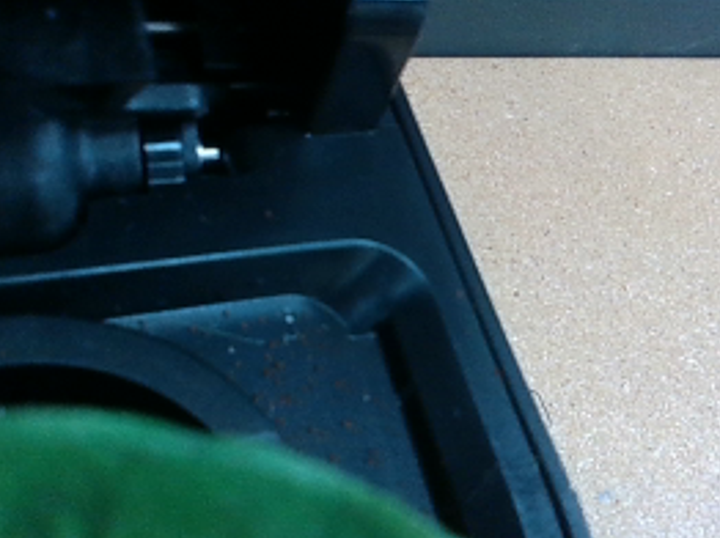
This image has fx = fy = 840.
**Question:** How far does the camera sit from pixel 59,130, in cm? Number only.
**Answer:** 9.4

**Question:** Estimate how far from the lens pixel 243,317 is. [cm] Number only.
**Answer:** 10.8

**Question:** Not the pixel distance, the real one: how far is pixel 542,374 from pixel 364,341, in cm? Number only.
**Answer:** 34.8

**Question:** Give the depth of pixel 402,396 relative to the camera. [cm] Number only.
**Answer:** 10.7

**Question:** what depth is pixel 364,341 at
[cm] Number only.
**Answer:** 11.1

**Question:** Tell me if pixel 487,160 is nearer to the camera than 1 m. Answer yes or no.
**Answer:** yes

